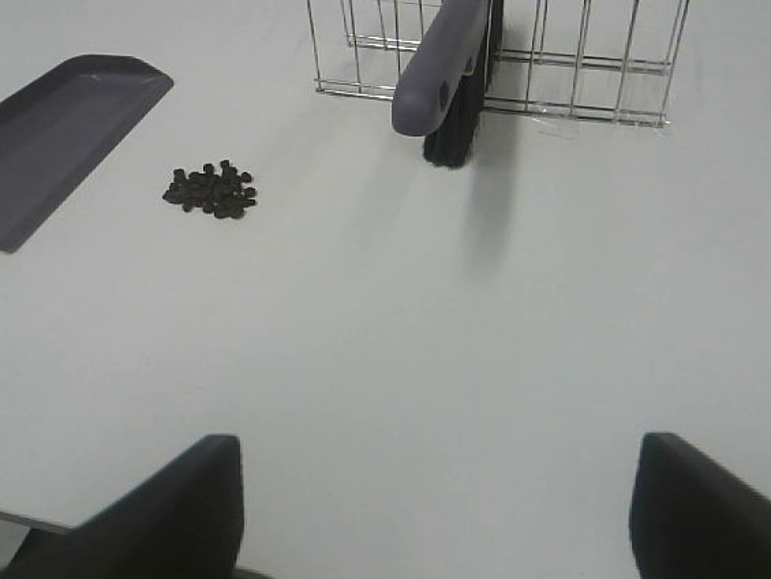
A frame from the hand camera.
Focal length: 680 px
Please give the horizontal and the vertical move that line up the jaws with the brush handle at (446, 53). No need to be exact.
right: 1 centimeter, up: 7 centimeters

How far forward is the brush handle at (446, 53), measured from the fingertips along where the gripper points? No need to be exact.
~30 centimeters

